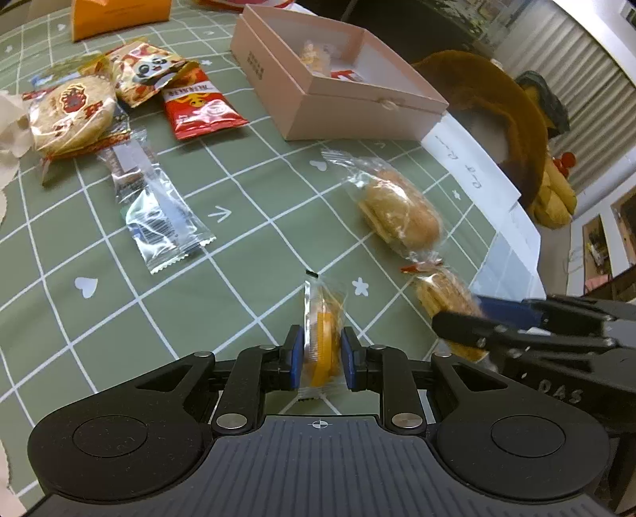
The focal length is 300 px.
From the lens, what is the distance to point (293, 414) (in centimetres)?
14.9

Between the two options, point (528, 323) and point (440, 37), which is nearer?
point (528, 323)

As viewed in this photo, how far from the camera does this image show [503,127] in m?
0.588

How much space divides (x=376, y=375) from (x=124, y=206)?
0.179 metres

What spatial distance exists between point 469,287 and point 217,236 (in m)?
0.224

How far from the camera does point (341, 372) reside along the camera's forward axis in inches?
5.47

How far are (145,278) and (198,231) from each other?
46 mm

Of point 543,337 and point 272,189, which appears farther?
point 272,189

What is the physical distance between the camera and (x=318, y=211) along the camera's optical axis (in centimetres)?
22.3

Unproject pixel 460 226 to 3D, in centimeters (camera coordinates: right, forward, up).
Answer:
(15.3, 29.4, 3.9)

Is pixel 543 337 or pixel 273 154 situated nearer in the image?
pixel 543 337

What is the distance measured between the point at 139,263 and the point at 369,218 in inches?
6.46

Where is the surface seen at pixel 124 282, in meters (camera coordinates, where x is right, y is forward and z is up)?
(-0.111, 0.145, -0.011)

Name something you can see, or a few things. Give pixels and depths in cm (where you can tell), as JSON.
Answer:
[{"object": "wrapped bread", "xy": [398, 210], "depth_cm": 20.5}, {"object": "pink open box", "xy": [302, 87], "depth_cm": 21.0}, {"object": "green checked tablecloth", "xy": [246, 254], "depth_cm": 18.4}, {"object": "round rice cracker", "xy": [71, 115]}, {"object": "red packet", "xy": [199, 107], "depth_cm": 21.6}, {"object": "panda packet", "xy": [147, 71], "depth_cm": 18.7}]

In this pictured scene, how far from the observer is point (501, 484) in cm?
3.5

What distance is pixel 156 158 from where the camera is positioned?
0.625ft

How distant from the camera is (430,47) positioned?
1.526m

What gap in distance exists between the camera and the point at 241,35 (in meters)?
0.266
